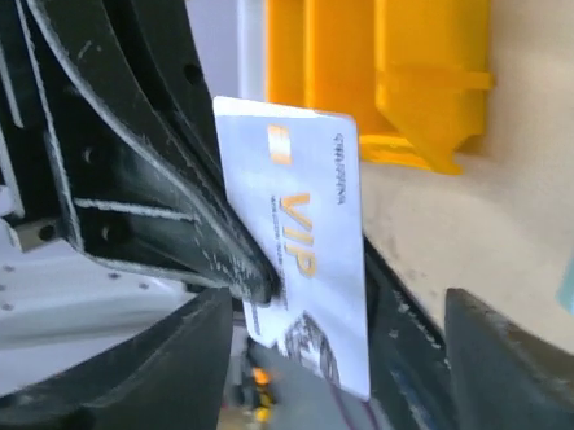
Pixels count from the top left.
1. On which side, left or right, of the fingers is the whitish credit card seen at [298, 235]?
left
2. What's the approach-axis offset to the whitish credit card seen at [298, 235] from the fingertips? [cm] Number only.
2.0
